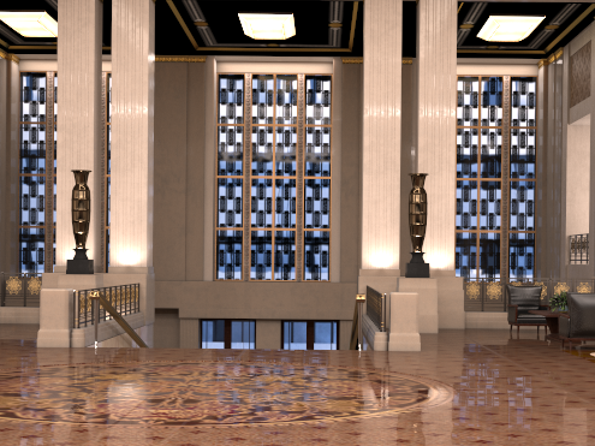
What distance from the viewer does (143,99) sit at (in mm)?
20130

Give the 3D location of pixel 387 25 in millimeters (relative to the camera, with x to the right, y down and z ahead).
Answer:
(1697, -3694, 20061)

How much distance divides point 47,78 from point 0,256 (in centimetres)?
479

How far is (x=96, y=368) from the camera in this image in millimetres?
11994

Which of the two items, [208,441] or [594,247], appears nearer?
[208,441]

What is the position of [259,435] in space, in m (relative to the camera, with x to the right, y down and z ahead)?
(-0.27, 1.50, 7.43)

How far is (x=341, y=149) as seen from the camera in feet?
87.8

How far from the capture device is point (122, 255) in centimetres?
2003

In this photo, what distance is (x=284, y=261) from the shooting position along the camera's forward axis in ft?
89.6

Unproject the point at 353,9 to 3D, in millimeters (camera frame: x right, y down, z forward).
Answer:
(1182, -4453, 22310)

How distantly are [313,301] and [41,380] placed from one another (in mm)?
15791

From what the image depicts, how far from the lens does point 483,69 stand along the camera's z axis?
27.3 meters

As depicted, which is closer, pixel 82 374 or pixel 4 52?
pixel 82 374

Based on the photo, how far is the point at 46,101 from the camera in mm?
27597

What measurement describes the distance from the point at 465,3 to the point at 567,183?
17.8 ft

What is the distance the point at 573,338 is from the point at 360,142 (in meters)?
12.5

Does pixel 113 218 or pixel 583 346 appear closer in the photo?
pixel 583 346

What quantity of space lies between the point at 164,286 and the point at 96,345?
38.3 ft

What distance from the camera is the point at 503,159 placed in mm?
27256

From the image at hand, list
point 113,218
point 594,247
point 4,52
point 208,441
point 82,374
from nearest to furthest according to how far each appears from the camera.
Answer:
1. point 208,441
2. point 82,374
3. point 113,218
4. point 594,247
5. point 4,52

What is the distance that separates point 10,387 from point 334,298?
16.5 m

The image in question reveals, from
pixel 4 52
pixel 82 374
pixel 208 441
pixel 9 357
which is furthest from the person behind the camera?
pixel 4 52

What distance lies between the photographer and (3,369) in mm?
11758
